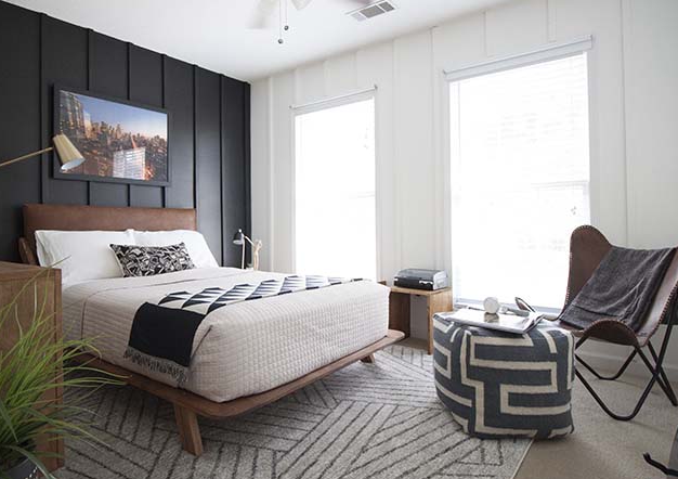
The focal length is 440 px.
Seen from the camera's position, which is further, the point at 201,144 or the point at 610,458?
the point at 201,144

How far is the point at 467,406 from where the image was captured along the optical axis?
2.19 m

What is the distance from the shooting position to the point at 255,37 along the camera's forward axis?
3864 mm

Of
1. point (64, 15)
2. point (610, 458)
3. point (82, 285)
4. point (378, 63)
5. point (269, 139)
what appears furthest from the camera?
point (269, 139)

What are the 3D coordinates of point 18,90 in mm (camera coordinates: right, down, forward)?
(-2441, -1135, 3198)

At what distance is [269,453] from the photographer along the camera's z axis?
6.53 ft

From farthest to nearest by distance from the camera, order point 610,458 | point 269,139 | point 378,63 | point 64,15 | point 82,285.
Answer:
point 269,139 > point 378,63 > point 64,15 > point 82,285 > point 610,458

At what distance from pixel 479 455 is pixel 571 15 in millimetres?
3006

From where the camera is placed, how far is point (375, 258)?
4243 mm

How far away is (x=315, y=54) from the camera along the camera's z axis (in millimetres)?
4337

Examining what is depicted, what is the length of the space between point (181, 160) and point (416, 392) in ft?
10.3

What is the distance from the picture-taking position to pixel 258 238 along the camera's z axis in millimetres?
5076

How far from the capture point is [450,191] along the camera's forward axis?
3.79m

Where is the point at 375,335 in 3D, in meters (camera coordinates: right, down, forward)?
(0.23, 0.62, 2.91)

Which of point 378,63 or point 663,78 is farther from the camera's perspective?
point 378,63

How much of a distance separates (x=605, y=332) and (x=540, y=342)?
0.56 metres

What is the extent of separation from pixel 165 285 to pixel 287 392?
3.90ft

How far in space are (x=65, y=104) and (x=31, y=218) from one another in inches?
38.4

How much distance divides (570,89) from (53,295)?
3.49 metres

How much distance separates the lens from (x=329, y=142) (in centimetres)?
457

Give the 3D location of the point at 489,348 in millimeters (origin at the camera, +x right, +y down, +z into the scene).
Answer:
(696, 506, 2131)

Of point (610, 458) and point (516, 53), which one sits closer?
point (610, 458)

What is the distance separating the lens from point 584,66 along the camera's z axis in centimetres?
321
